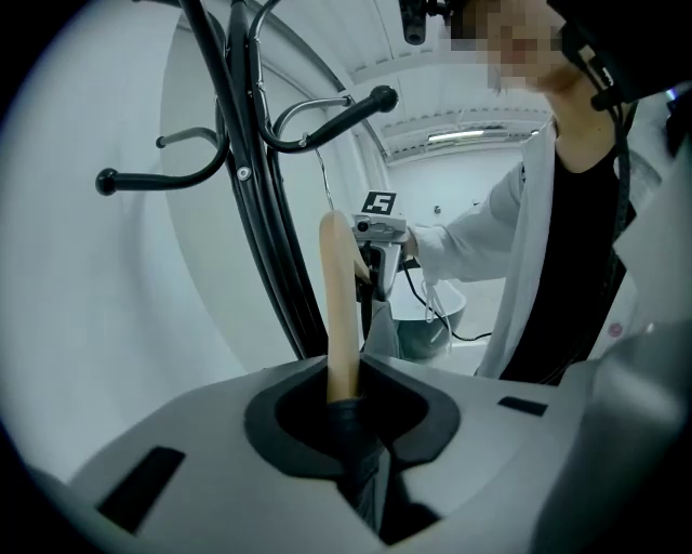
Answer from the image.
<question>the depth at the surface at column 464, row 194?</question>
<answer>3.54 metres</answer>
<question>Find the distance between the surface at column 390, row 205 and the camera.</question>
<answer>0.27 metres</answer>
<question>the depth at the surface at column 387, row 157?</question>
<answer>3.89 metres</answer>
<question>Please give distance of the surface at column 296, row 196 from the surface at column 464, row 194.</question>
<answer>4.68 metres</answer>
